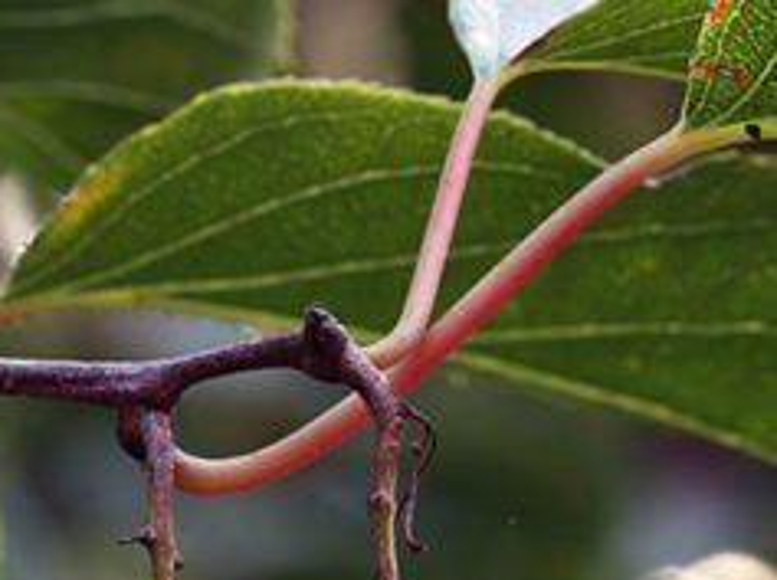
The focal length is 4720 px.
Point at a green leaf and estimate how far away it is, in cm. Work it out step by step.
Position in the image: (362, 221)
Edges: (80, 181), (768, 306)
Apparent size = sqrt((768 - 80)^2 + (306 - 181)^2) = 699 px
Actual size: about 6.0 cm
Distance = focal length * actual size / apparent size = 4720 * 6.0 / 699 = 40.5 cm
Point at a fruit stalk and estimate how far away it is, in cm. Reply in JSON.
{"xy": [162, 571], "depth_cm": 33.0}
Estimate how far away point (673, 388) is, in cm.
40.6
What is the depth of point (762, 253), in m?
0.40
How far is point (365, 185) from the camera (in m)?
0.40
